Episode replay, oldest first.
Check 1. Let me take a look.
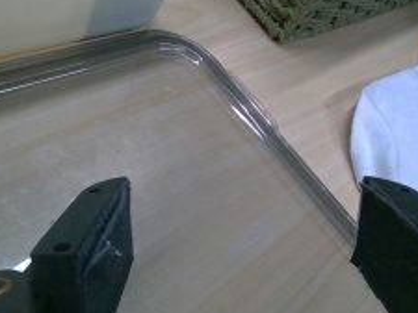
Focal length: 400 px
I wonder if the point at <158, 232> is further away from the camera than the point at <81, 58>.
no
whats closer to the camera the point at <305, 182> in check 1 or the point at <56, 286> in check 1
the point at <56, 286> in check 1
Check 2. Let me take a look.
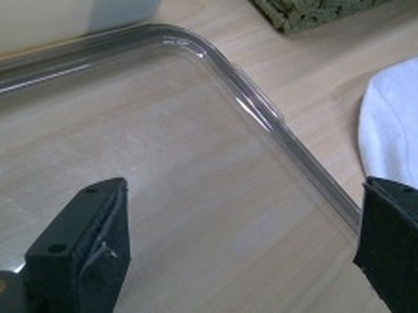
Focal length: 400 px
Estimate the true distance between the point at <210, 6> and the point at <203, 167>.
11.5 centimeters
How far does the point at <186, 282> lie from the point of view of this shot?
14.3 centimeters
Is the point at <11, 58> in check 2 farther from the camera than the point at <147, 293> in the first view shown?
yes
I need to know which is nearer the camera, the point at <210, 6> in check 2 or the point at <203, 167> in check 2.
the point at <203, 167> in check 2
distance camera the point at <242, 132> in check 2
19.4 centimeters
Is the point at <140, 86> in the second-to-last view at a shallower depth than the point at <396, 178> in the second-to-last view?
yes
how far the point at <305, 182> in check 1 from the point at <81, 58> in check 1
12.0 centimeters
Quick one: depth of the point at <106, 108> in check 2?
17.0 centimeters
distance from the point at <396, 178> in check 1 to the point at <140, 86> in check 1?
14.7 centimeters
